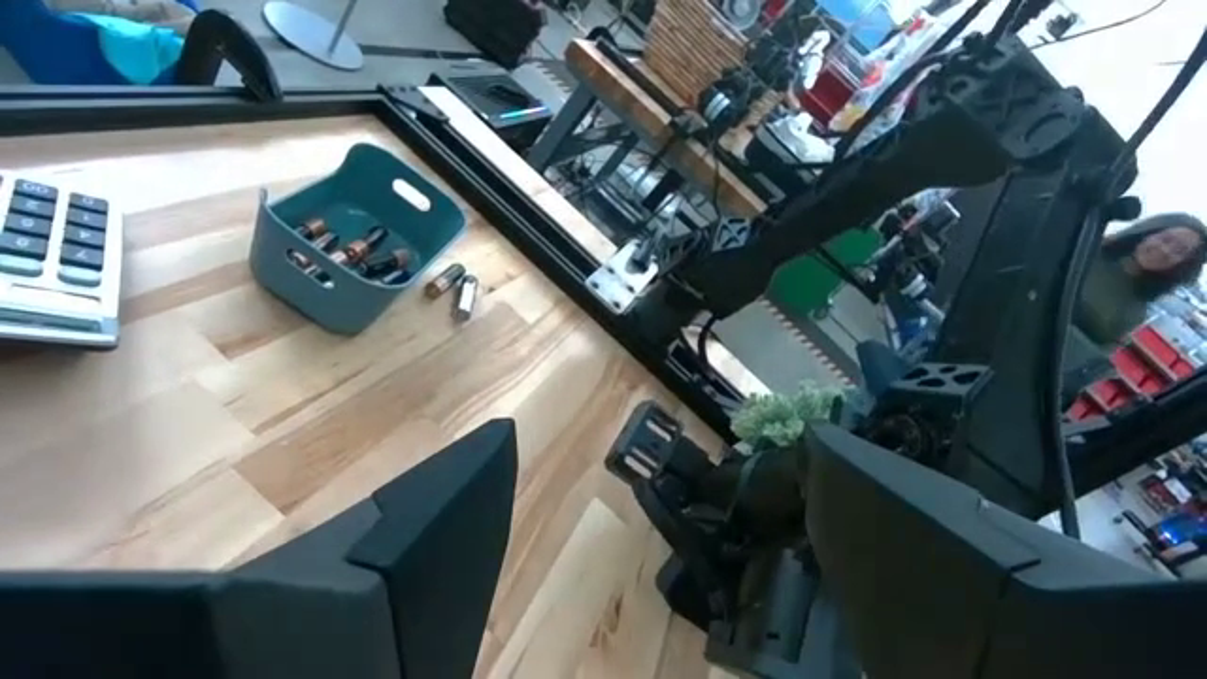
the teal bin at column 374, row 191 width across = 100 millimetres
the teal bin at column 374, row 191 depth value = 498 millimetres
